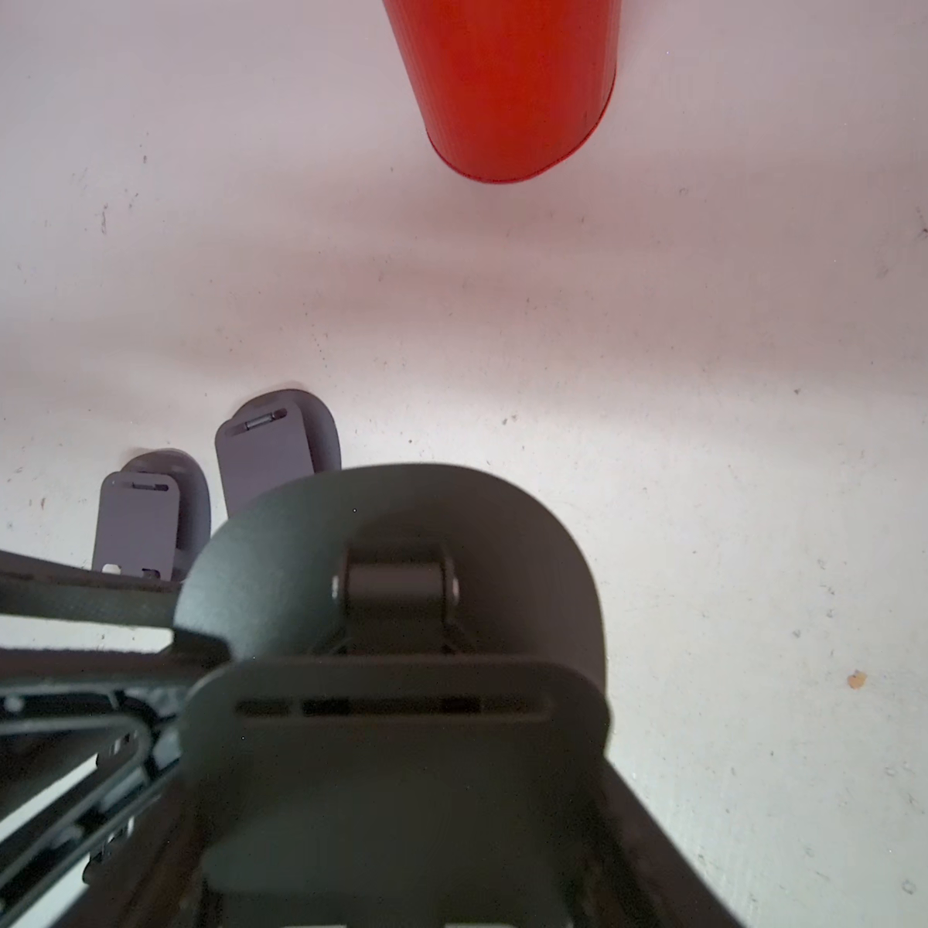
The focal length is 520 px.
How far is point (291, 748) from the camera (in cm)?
6.8
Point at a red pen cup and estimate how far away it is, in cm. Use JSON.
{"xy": [512, 66], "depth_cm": 22.7}
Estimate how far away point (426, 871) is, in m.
0.074
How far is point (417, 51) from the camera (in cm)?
23.1
